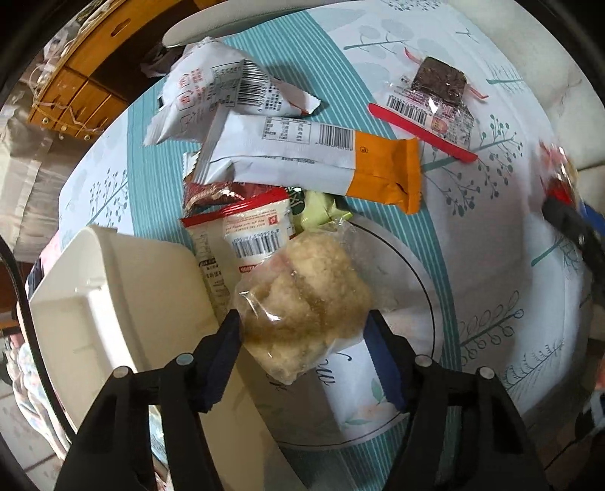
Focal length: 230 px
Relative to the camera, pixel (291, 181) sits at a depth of 4 inches.
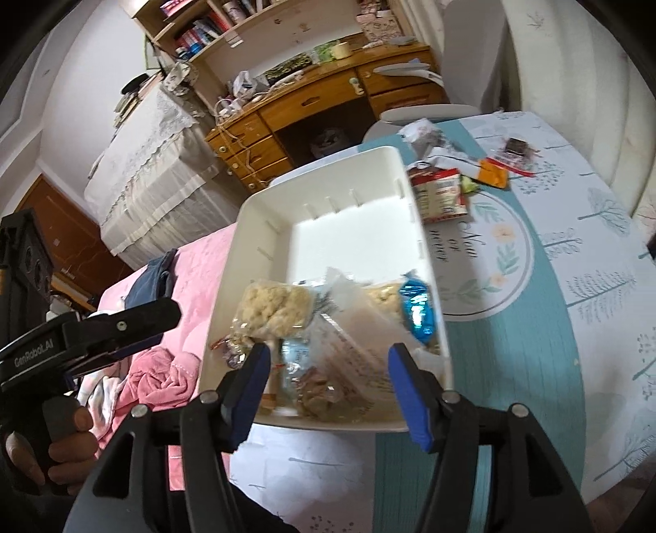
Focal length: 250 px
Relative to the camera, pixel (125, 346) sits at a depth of 4 inches.
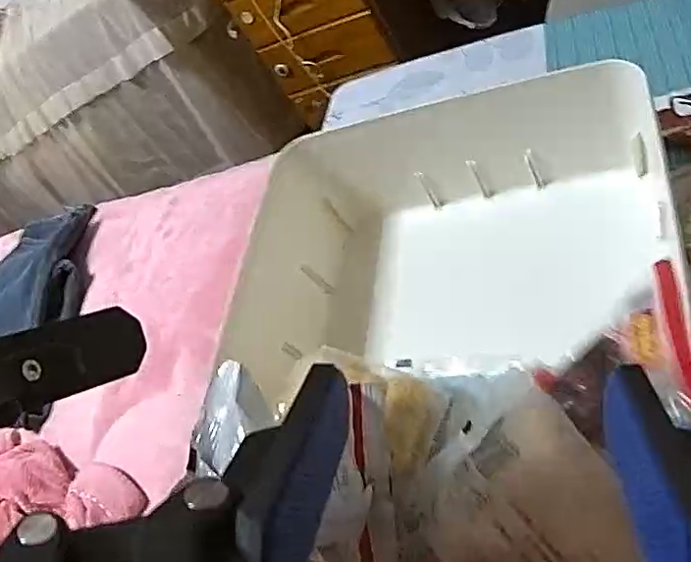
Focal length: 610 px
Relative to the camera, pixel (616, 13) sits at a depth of 17 inches.
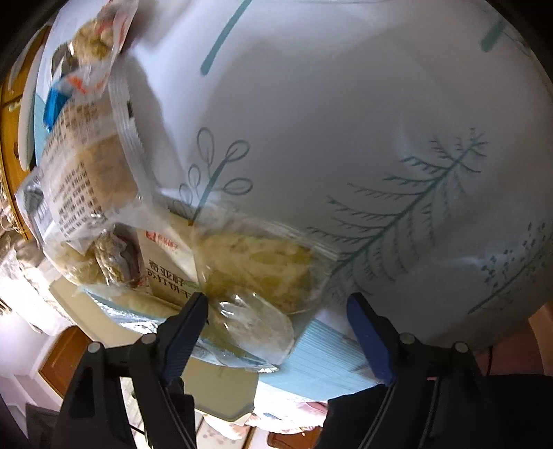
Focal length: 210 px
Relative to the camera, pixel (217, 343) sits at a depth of 5 inches.
